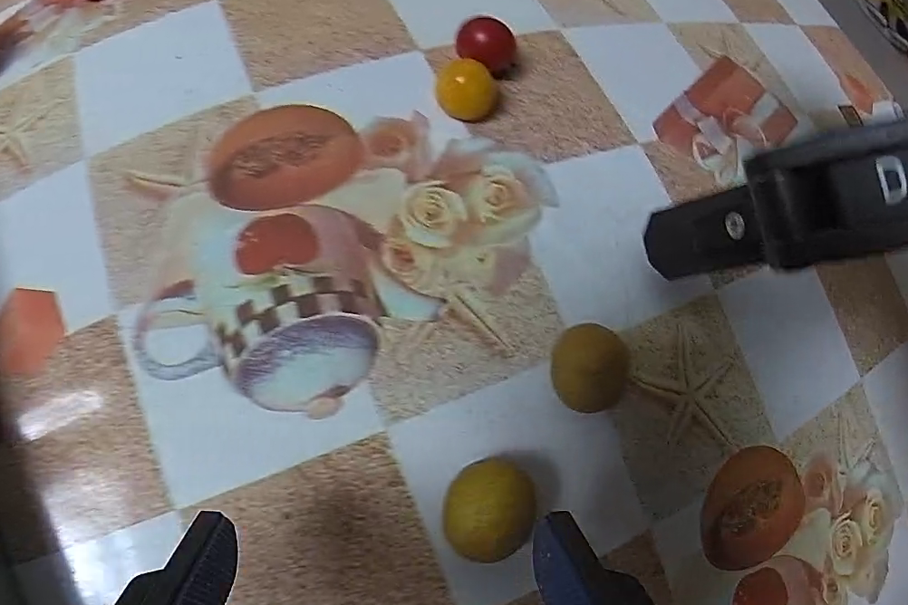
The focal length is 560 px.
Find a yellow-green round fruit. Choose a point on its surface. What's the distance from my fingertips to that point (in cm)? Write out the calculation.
Where the fingertips would meet: pixel (382, 520), depth ≈ 13.1 cm
Yellow-green round fruit: pixel (492, 498), depth ≈ 13.8 cm
Ahead = object depth - fingertip depth = 13.8 - 13.1 = 0.7 cm
Right of the fingertips ≈ 2.8 cm
Down from the fingertips ≈ -0.3 cm
Straight-line distance = √(ahead² + right² + down²) = √(0.7² + 2.8² + (-0.3)²) = 2.9 cm
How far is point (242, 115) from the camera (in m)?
0.18
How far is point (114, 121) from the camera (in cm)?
17.5
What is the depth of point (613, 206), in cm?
18.2
